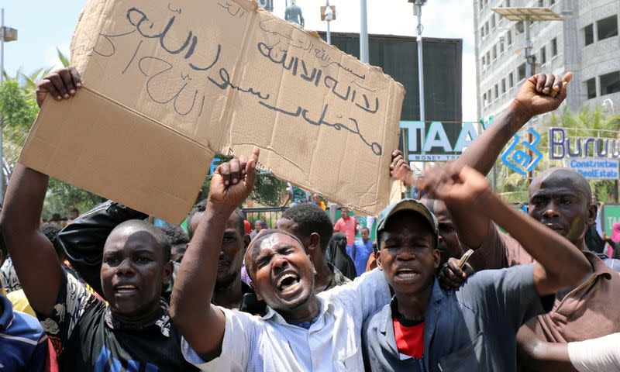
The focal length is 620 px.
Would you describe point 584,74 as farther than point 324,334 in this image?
Yes

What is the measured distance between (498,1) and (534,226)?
54.6 meters

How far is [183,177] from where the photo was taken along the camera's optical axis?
267 cm

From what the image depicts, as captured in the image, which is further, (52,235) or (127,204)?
(52,235)

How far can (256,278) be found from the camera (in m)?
2.60

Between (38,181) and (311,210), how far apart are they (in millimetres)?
2121

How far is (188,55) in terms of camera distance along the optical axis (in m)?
2.76

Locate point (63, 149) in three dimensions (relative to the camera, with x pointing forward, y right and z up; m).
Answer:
(2.49, -0.98, 0.15)

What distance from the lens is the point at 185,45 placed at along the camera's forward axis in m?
2.76

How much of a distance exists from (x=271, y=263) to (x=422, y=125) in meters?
13.3

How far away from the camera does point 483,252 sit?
2.48 m

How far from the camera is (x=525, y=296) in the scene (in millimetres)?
2166

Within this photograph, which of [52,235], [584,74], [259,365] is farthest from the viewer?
[584,74]

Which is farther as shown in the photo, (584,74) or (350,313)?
(584,74)

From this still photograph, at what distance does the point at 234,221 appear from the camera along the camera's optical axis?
3326mm

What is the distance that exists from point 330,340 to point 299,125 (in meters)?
1.02

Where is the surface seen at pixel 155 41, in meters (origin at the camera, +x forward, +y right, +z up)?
(2.71, -0.67, 0.63)

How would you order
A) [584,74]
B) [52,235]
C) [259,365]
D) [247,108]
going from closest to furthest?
[259,365] → [247,108] → [52,235] → [584,74]

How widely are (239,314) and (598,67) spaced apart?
40863 mm

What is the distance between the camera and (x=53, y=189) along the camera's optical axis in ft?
89.0

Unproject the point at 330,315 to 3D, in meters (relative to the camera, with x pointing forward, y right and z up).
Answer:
(2.53, 0.08, -0.53)

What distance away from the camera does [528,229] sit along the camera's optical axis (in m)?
2.05

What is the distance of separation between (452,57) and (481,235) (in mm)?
32096
